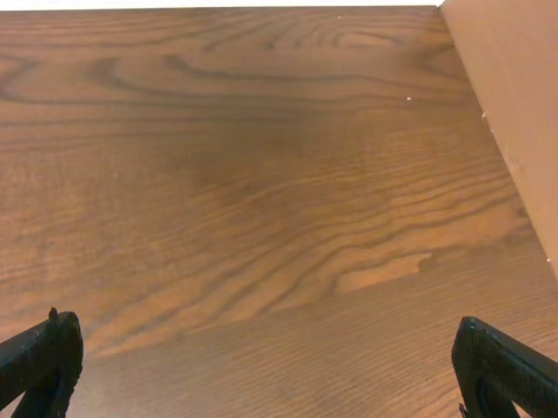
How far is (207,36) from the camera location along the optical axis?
1.397 ft

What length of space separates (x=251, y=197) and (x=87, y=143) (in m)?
0.166

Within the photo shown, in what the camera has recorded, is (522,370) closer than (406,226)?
Yes

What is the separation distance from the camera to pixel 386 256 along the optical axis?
0.406 m

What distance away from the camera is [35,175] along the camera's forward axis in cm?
33.1

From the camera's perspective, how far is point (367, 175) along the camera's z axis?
43.0cm

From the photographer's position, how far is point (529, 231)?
474mm

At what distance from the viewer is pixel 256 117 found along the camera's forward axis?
41.1 centimetres

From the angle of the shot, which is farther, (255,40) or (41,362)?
(255,40)

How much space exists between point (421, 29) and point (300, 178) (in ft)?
1.002

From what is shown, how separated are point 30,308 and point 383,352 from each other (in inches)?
12.57

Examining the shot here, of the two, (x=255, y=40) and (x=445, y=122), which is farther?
(x=445, y=122)

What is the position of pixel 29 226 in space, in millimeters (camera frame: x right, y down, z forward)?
(-216, 16, 318)

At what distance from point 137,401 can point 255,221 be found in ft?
0.611

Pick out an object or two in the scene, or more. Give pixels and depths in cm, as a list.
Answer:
- tan panel (549,128): 44.5 cm

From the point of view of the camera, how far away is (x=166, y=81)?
0.395m

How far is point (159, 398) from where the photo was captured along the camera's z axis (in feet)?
1.008

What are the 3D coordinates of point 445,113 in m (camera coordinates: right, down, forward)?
(0.216, -0.124, 0.494)
